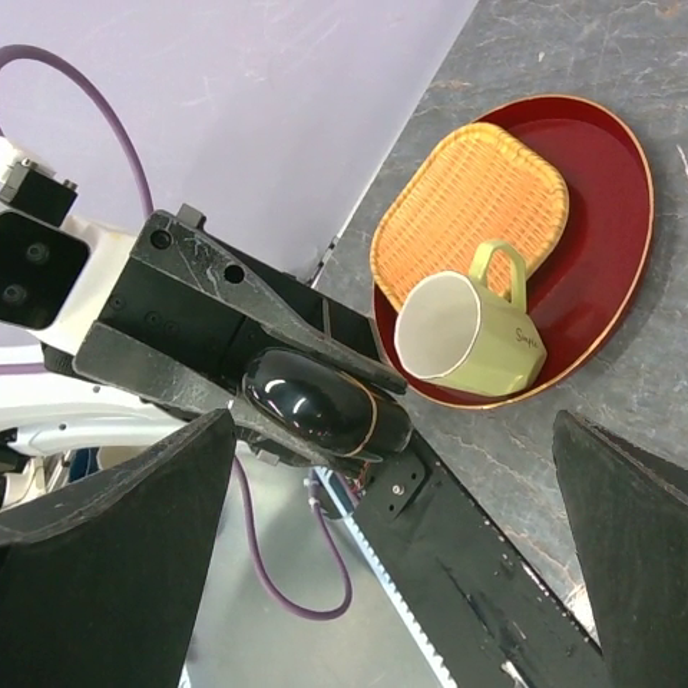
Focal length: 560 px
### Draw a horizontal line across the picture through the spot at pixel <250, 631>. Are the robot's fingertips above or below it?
above

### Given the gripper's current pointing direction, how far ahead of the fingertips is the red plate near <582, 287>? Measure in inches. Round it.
10

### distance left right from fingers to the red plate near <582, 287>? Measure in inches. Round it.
right: 6

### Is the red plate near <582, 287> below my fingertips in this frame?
no

